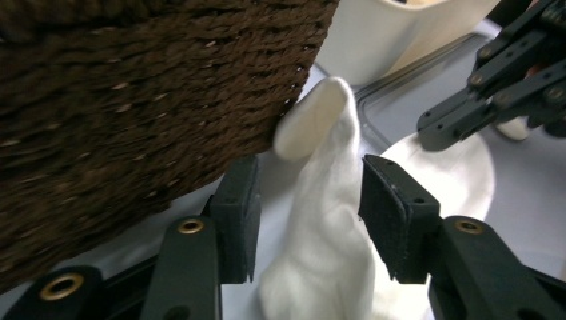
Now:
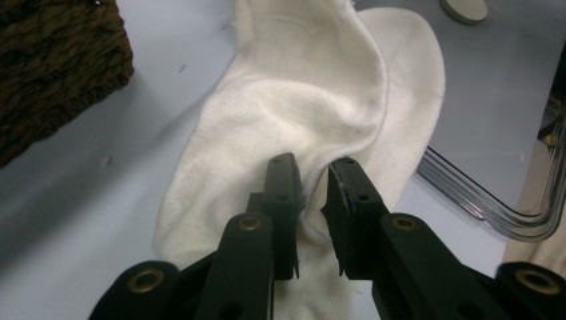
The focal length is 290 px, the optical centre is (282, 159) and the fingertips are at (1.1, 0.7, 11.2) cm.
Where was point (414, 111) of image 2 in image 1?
[468, 202]
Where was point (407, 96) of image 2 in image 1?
[464, 192]
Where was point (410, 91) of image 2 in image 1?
[466, 189]
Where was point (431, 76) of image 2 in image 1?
[484, 180]
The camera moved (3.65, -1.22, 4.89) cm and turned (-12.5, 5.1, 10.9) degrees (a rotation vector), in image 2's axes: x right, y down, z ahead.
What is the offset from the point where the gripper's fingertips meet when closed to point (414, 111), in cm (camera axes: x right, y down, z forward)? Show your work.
Same point in image 1: (468, 202)
Lens distortion: small, but the parallax is too slight for a reliable depth
Depth ≈ 11.7 cm
Right of the camera = (x − centre x) × depth ÷ focal length = (414 − 282) × 11.7 ÷ 290 = 5.3 cm
Down from the camera = (y − centre y) × depth ÷ focal length = (111 − 159) × 11.7 ÷ 290 = -1.9 cm
From the fingertips = (right, down, depth) − fingertips = (5.3, -1.9, 11.7) − (1.1, 0.7, 11.2) = (4.2, -2.6, 0.5) cm
Between the fingers? no
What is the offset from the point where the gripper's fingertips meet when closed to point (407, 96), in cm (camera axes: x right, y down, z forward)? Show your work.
Same point in image 1: (464, 192)
Lens distortion: small, but the parallax is too slight for a reliable depth
Depth ≈ 12.0 cm
Right of the camera = (x − centre x) × depth ÷ focal length = (407 − 282) × 12.0 ÷ 290 = 5.2 cm
Down from the camera = (y − centre y) × depth ÷ focal length = (96 − 159) × 12.0 ÷ 290 = -2.6 cm
From the fingertips = (right, down, depth) − fingertips = (5.2, -2.6, 12.0) − (1.1, 0.7, 11.2) = (4.1, -3.3, 0.8) cm
Between the fingers? no
